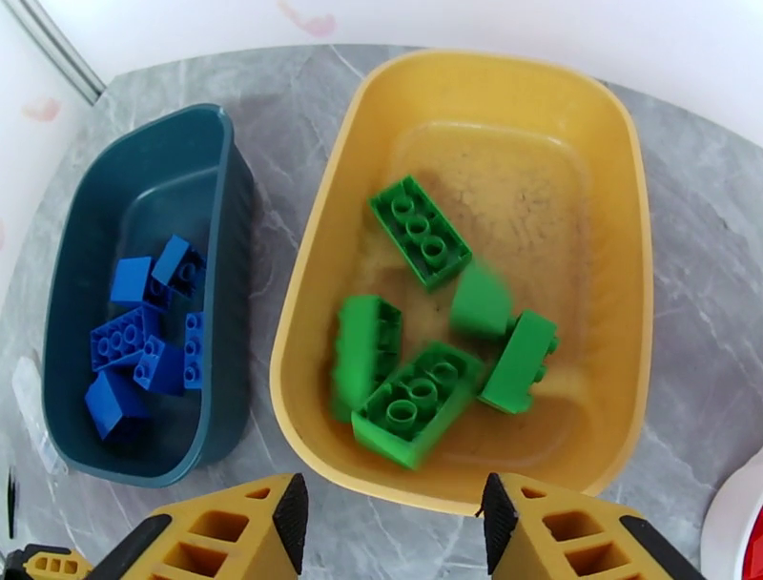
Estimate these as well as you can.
(1) Is the yellow container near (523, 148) less than 6 in from the gripper's fingertips?
Solution: no
(2) Is the green lego near (430, 244) beyond where the jaws end up after a 10 in advance along their pointing direction?
Solution: no
(3) left or right for the green lego near (430, 244)
Solution: right
